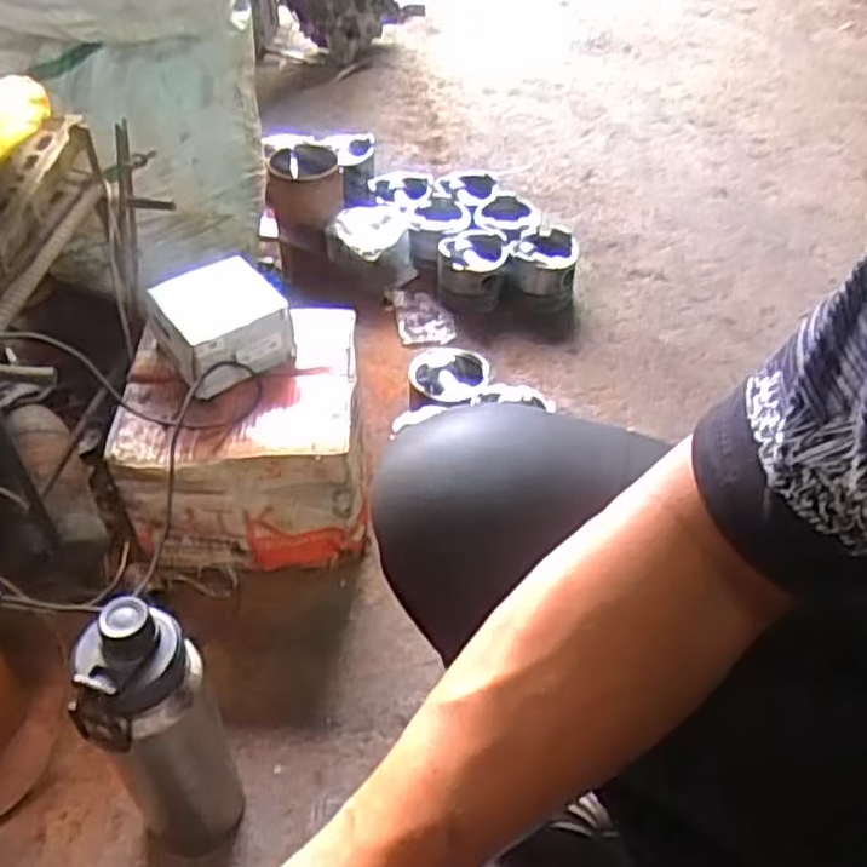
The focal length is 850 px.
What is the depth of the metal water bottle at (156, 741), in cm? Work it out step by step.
Edge pixels: (90, 623), (236, 829)
Actual size ≈ 18.1 cm
Apparent size = sqrt((236 - 90)^2 + (829 - 623)^2) = 252 px
Distance = focal length * actual size / apparent size = 850 * 18.1 / 252 = 61.1 cm
